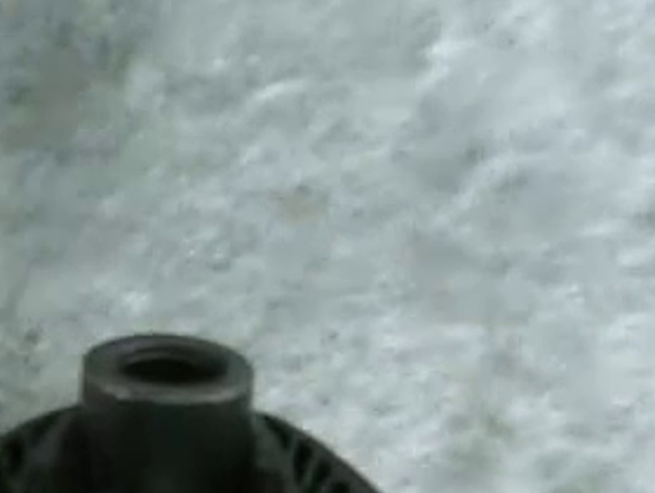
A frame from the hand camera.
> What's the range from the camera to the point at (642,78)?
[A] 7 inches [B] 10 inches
[A] 7 inches
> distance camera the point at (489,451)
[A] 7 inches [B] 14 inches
[A] 7 inches
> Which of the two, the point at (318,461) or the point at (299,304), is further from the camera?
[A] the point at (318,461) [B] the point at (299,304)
[B] the point at (299,304)
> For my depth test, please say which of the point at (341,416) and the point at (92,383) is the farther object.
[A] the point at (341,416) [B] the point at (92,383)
[A] the point at (341,416)
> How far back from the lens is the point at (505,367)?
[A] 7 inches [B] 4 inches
[A] 7 inches
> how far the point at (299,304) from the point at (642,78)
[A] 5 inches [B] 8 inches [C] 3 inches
[C] 3 inches
